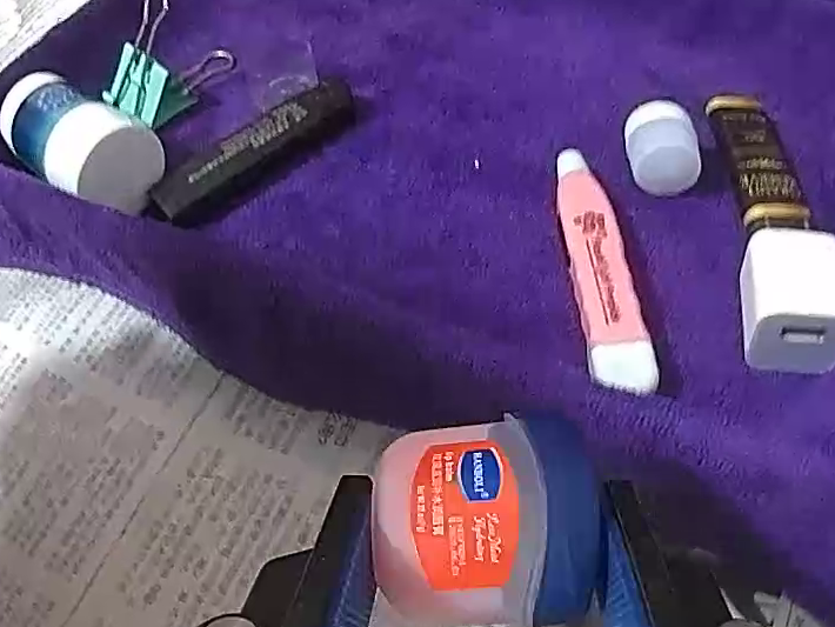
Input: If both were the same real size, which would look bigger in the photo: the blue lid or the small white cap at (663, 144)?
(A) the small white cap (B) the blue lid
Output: B
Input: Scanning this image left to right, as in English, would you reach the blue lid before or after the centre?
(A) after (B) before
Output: A
